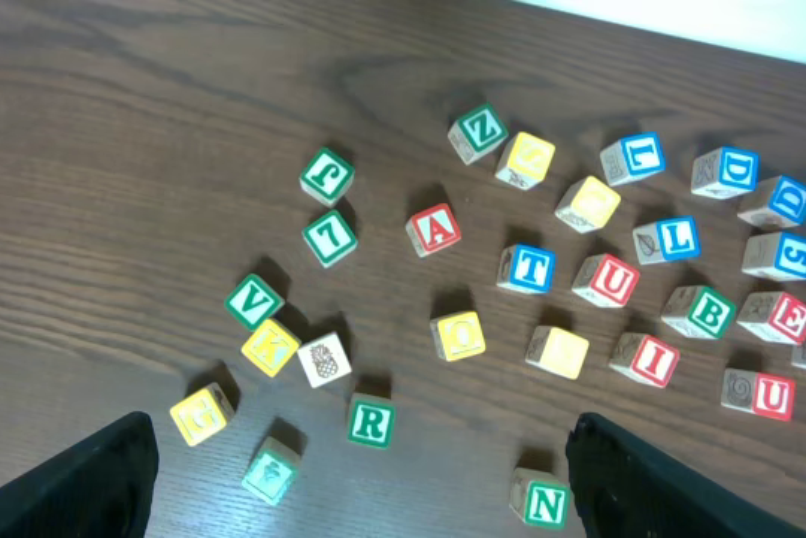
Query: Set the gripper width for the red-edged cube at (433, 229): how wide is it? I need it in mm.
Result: 35 millimeters
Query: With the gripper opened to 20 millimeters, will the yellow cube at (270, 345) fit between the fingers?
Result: nope
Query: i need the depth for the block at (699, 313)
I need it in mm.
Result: 359 millimeters
